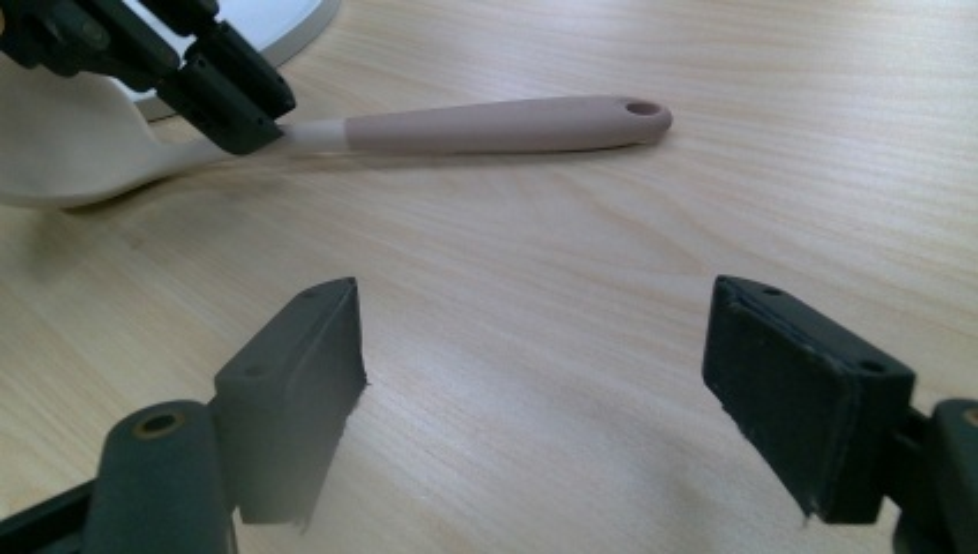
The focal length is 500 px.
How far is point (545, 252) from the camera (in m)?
0.172
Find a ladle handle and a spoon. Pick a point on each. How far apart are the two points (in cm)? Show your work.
Ladle handle: pixel (566, 123), depth: about 19.3 cm
Spoon: pixel (84, 151), depth: about 21.3 cm
Gap across the image: about 20.3 cm
Depth gap = 21.3 - 19.3 = 2.0 cm
Total distance = sqrt(gap across the image^2 + depth gap^2) = sqrt(20.3^2 + 2.0^2) = 20.4 cm
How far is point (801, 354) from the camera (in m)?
0.072
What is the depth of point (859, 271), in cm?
14.9
